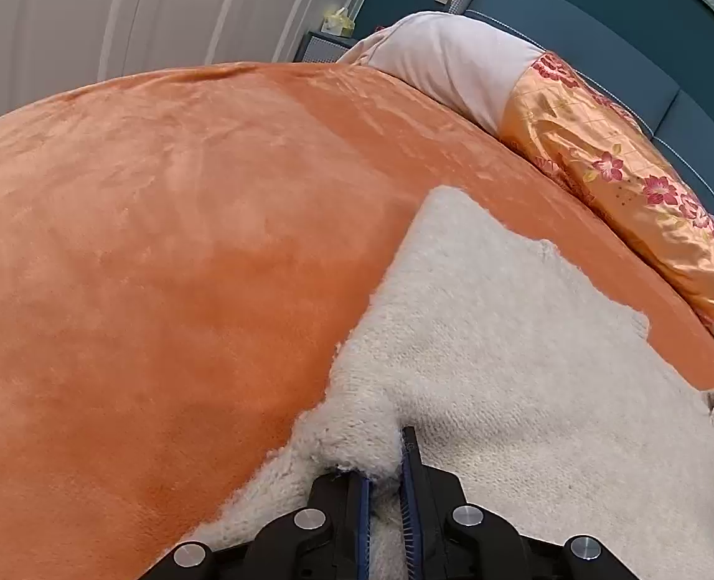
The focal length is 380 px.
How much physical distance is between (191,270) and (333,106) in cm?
29.5

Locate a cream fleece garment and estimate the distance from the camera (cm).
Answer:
(529, 378), 15.6 cm

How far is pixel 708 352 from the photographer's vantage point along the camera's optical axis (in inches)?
16.12

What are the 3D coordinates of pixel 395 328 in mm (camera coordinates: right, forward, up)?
(14, 142, -14)

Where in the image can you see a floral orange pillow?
[642,191]

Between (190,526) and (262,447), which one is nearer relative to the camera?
(190,526)

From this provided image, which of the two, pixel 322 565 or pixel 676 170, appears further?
pixel 676 170

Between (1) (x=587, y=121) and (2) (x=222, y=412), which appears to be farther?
(1) (x=587, y=121)

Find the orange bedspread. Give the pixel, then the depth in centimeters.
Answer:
(94, 279), 11.0 centimeters

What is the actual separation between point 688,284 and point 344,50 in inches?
54.09

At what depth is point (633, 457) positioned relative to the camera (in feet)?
0.49

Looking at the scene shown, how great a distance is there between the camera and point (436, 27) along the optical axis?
0.64 metres

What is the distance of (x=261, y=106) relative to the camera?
283 millimetres

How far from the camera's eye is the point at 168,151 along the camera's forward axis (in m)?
0.18

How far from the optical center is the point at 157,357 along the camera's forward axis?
10.1cm

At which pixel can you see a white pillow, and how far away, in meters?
(454, 61), 0.641 meters

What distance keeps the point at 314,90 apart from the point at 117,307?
359 millimetres

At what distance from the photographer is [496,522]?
6.7 centimetres

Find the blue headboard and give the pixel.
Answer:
[624,55]

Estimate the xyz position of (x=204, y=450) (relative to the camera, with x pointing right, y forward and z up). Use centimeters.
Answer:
(-4.0, 8.7, -3.9)

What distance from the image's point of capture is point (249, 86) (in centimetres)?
31.5

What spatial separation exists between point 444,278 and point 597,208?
2.051 feet
